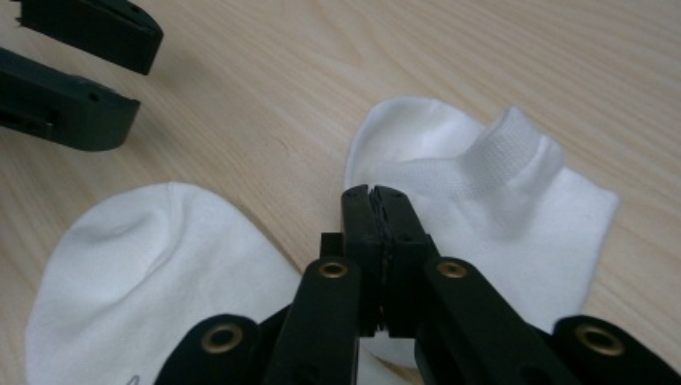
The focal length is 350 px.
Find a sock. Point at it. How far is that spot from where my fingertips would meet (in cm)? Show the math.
Where the fingertips would meet: at (367, 212), depth ≈ 11.2 cm
Sock: at (514, 212), depth ≈ 10.2 cm
Ahead = object depth - fingertip depth = 10.2 - 11.2 = -1.0 cm
Right of the fingertips ≈ 4.2 cm
Down from the fingertips ≈ -0.1 cm
Total distance = sqrt(ahead^2 + right^2 + down^2) = sqrt((-1.0)^2 + 4.2^2 + (-0.1)^2) = 4.3 cm
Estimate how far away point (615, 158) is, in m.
0.152
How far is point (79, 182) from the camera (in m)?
0.146
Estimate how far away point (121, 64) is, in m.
0.138
